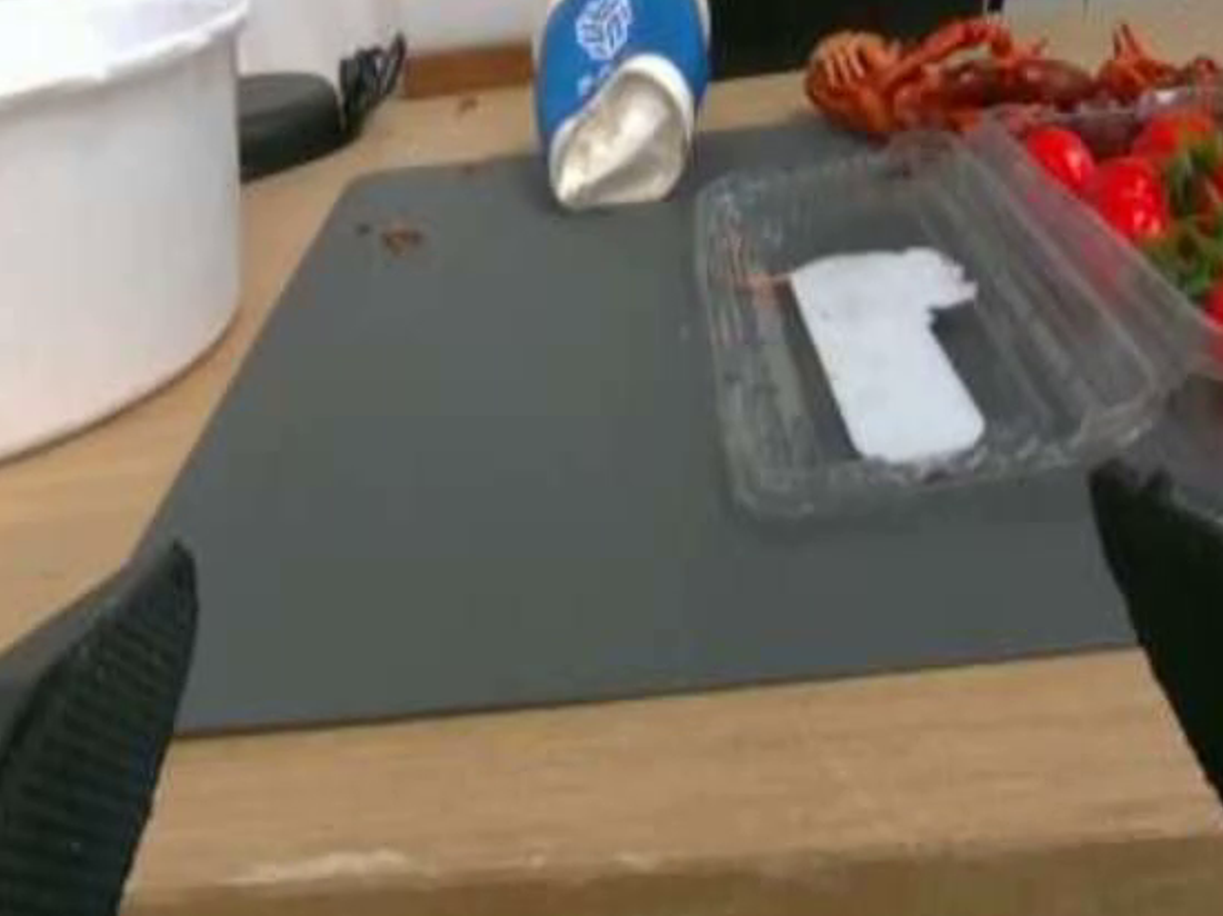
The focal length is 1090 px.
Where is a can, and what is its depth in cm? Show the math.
Position in the image: (625, 30)
Opposite edges: (534, 63), (708, 63)
Apparent size = 708 - 534 = 174 px
Physical size ≈ 8.4 cm
Depth = focal length · physical size / apparent size = 1090 · 8.4 / 174 = 52.6 cm
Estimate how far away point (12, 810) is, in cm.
8.4
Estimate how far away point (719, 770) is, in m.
0.204
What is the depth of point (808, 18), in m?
0.679
